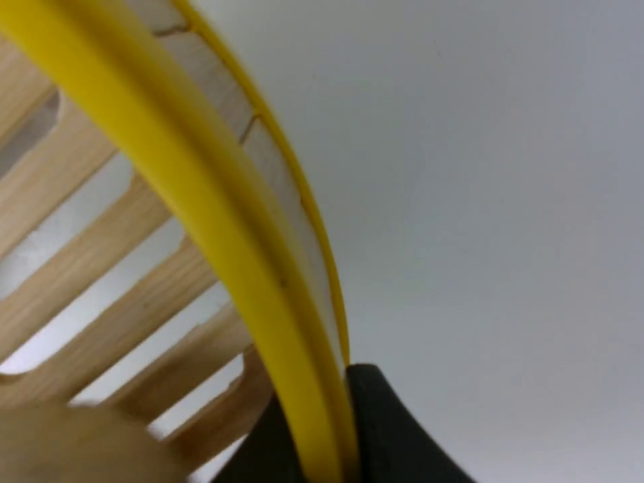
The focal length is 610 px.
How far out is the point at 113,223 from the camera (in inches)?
4.20

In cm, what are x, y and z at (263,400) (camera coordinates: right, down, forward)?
(-1.2, 3.2, 12.0)

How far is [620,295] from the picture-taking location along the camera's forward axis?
0.855ft

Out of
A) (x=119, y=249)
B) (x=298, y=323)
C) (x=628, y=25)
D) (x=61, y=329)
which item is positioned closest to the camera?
(x=298, y=323)

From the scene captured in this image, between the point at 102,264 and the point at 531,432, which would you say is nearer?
the point at 102,264

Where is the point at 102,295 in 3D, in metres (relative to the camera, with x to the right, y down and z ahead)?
(-0.108, 0.026, 0.296)

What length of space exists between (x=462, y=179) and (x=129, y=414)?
186 mm

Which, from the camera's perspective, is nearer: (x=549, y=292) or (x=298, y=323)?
(x=298, y=323)

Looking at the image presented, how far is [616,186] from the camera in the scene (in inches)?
10.12

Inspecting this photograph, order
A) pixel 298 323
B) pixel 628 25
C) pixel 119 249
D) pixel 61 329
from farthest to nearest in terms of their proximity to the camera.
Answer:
pixel 61 329
pixel 628 25
pixel 119 249
pixel 298 323

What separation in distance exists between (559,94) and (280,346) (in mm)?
223

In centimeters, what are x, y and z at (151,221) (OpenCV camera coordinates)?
(-3.0, -0.4, 10.8)

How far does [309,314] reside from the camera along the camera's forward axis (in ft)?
0.249

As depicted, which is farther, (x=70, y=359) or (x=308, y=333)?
(x=70, y=359)

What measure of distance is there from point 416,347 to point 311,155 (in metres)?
0.099

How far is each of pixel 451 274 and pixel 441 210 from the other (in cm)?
2.9

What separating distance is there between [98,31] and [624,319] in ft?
0.839

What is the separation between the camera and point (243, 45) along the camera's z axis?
0.905ft

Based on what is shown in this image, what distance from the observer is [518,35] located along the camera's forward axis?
258 millimetres

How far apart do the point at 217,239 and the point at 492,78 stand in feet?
0.723

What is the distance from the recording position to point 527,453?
10.71 inches

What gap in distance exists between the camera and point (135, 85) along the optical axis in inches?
2.50

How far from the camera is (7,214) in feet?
0.340
